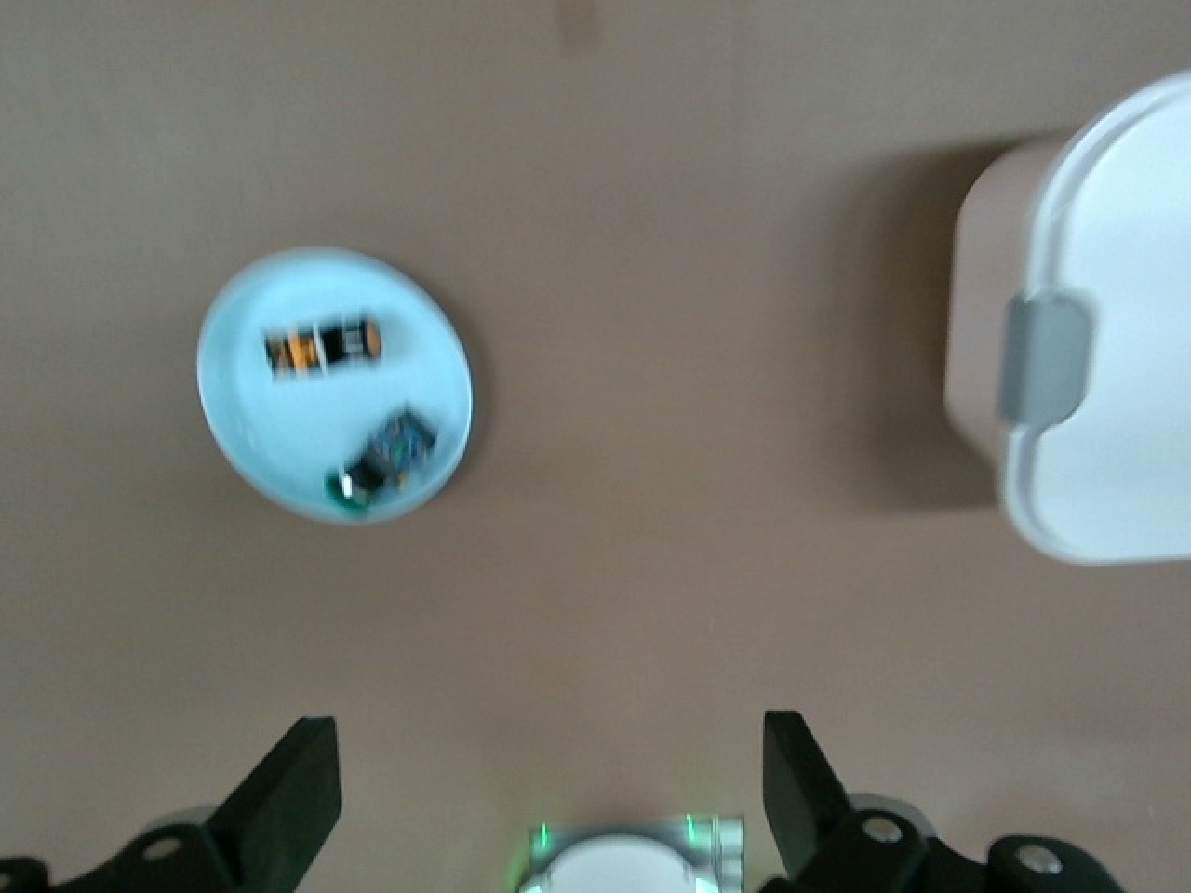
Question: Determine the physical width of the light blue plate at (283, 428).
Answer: 18.4cm

